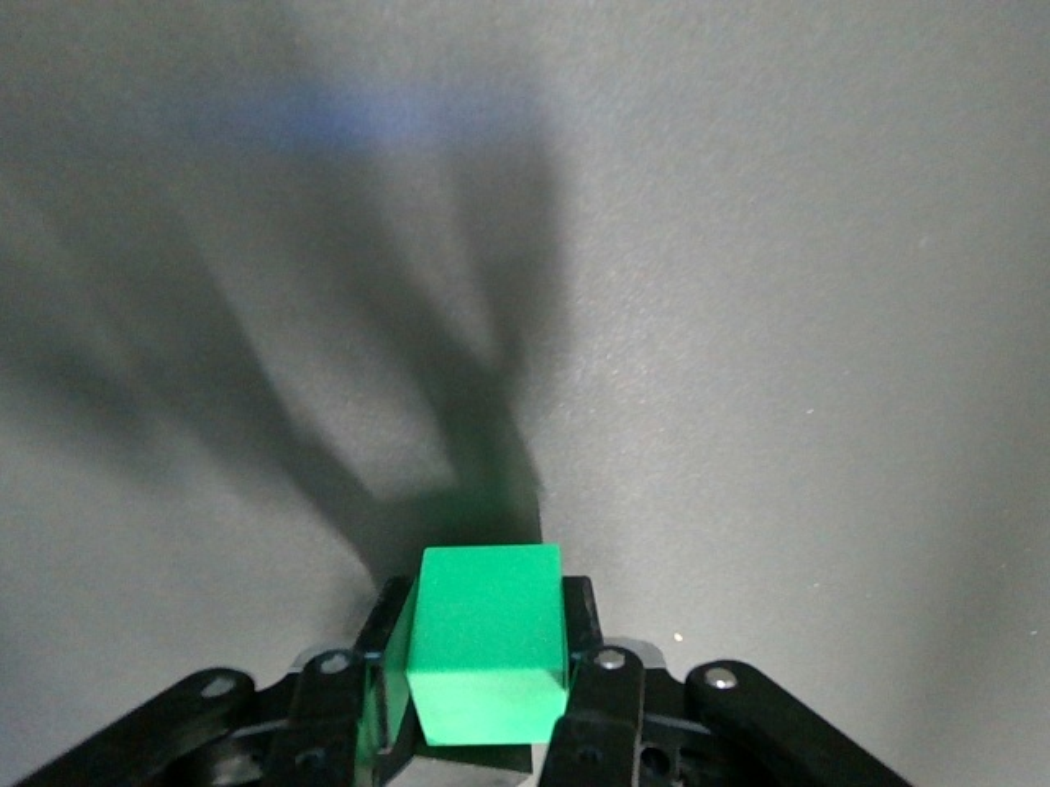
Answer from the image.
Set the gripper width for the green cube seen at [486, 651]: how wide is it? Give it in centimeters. 3.2 cm
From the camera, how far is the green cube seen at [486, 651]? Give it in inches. 5.2 in
